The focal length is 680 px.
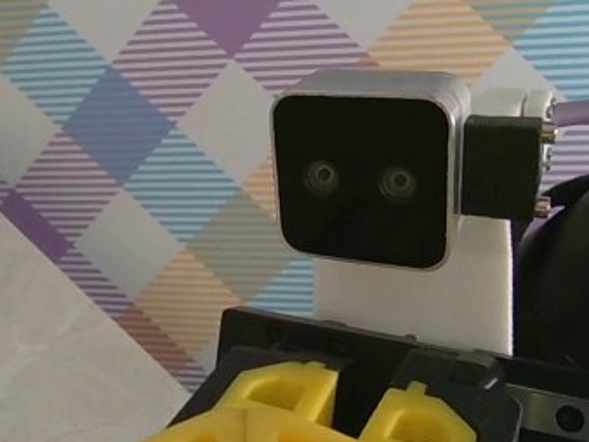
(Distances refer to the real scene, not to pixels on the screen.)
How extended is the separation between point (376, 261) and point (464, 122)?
3.8 cm

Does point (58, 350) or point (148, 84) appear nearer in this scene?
point (58, 350)

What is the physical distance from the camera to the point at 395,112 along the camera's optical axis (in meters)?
0.147

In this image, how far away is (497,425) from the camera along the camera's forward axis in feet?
0.432

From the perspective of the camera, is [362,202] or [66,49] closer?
[362,202]

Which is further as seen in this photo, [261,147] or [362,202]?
[261,147]

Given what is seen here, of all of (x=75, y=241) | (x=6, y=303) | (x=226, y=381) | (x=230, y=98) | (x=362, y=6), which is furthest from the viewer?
(x=75, y=241)

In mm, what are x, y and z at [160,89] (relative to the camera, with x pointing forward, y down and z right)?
(653, -128, -130)

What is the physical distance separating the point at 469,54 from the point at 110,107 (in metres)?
0.344

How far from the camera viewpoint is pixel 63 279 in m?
0.635

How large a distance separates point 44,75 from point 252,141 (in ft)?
0.735

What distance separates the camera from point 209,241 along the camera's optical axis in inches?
27.11

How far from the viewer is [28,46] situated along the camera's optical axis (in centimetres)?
66.1

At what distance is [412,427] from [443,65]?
520 mm

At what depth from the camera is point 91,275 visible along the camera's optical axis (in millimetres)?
719

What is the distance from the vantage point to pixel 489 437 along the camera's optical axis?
0.128 m

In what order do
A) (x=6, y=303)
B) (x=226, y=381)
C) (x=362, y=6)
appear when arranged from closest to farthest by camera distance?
(x=226, y=381)
(x=6, y=303)
(x=362, y=6)

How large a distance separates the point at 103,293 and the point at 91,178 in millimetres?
126

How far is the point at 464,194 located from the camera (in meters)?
0.154

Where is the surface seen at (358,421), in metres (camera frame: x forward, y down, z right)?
(0.159, 0.045, 0.014)

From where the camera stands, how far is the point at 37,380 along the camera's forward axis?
1.716 feet

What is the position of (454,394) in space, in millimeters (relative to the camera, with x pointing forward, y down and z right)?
(141, 35, 32)
